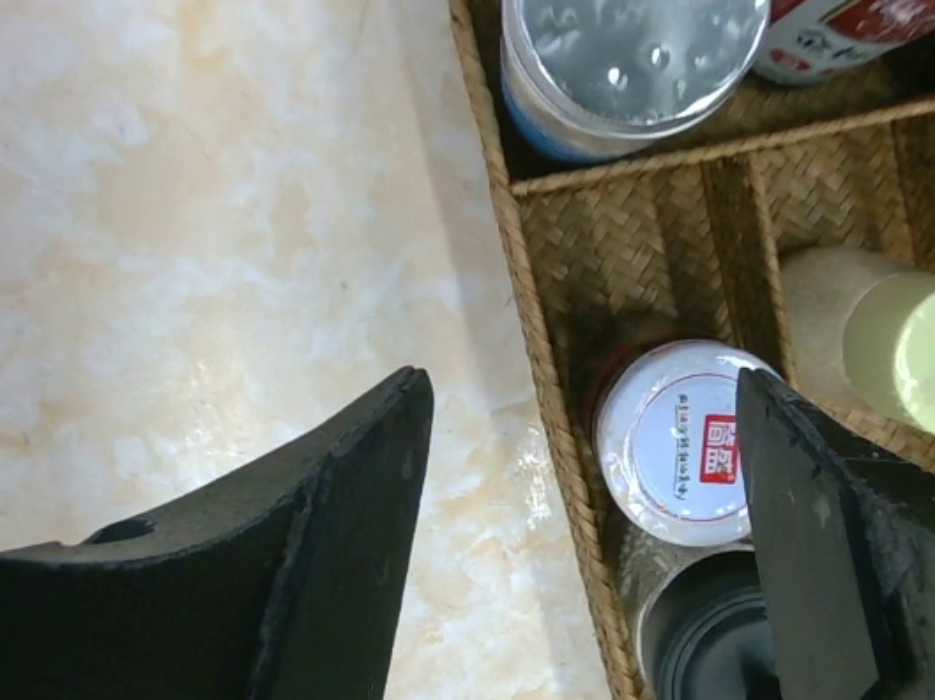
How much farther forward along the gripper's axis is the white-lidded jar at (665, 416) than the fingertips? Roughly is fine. 3 centimetres
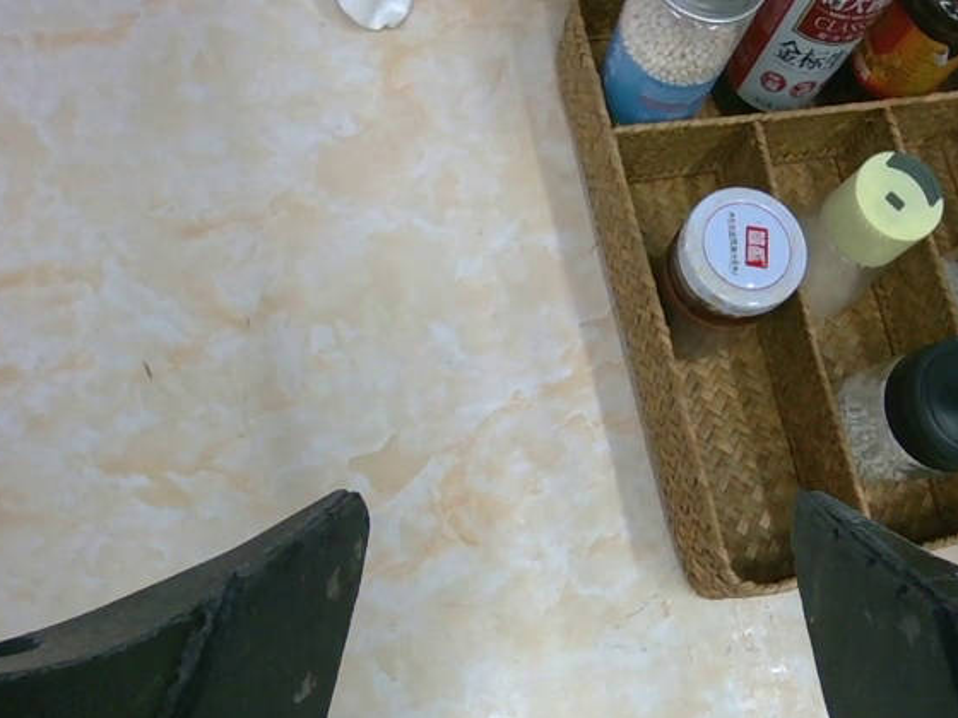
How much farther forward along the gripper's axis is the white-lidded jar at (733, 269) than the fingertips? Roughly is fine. 19 centimetres
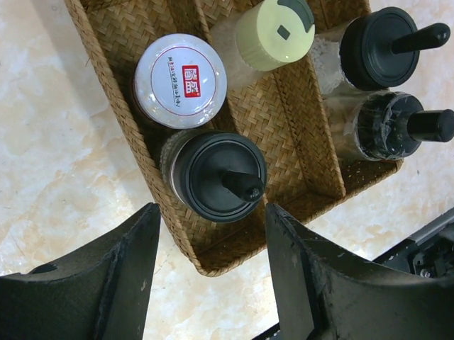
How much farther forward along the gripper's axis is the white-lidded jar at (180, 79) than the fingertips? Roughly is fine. 9 centimetres
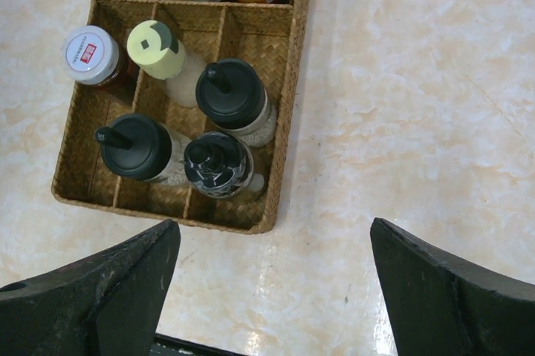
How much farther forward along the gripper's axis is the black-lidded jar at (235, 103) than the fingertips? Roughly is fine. 16 centimetres
